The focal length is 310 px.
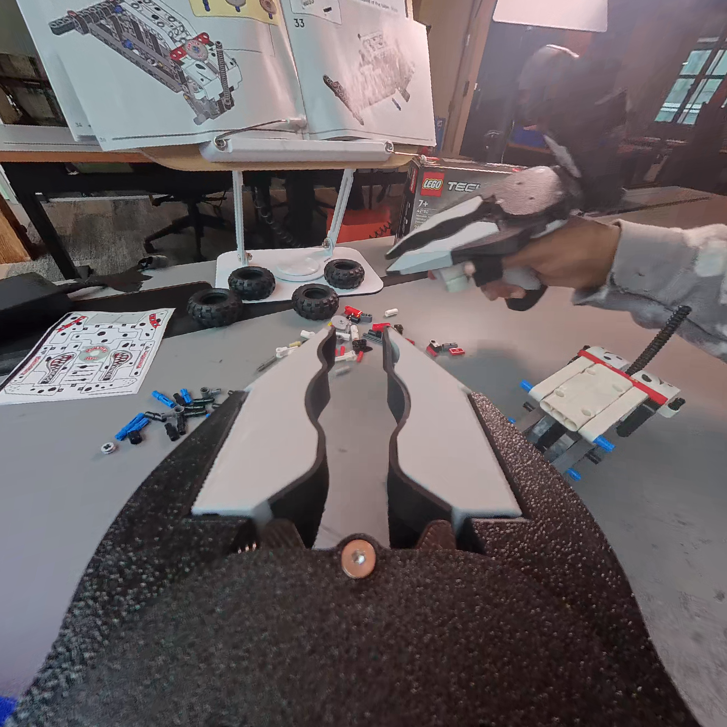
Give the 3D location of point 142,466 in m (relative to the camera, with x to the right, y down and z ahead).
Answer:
(-0.153, 0.071, 0.211)

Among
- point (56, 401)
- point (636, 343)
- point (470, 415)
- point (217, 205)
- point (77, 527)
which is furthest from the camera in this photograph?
point (217, 205)

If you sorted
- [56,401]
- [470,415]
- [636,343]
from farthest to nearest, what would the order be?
1. [636,343]
2. [56,401]
3. [470,415]

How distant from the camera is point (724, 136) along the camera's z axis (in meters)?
2.256

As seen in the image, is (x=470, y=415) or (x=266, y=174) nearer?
(x=470, y=415)

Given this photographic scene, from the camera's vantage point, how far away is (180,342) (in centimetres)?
31.3

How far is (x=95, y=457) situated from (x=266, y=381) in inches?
7.96

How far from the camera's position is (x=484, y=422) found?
8.4cm

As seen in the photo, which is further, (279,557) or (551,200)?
(551,200)

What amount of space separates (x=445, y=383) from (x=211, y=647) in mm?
81

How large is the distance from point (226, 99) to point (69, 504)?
0.335 meters

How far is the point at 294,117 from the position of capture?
0.995 ft

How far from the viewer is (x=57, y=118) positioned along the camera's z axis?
8.366ft

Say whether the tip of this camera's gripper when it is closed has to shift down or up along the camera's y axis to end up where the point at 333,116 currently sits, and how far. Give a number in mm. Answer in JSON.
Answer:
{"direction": "up", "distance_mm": 246}

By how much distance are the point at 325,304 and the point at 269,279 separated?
85 mm

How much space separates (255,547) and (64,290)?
0.440 meters

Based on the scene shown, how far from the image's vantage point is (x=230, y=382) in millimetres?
278

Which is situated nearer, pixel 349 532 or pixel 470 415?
pixel 470 415

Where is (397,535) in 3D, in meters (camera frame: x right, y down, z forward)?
(0.021, 0.108, 0.191)

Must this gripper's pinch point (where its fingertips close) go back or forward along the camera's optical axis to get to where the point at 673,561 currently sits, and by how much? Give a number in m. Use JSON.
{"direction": "forward", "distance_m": 0.040}

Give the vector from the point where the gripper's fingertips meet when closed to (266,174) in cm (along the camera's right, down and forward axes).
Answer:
(-51.9, -100.0, 148.4)

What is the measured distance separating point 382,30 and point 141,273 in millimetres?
415

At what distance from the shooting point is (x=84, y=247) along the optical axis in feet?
6.631

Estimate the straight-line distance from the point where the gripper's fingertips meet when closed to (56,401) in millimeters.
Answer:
267

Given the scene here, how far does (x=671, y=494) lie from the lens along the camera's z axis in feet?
0.746

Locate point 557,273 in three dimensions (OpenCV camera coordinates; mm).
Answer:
(175, -81, 275)

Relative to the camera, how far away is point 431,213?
0.460 metres
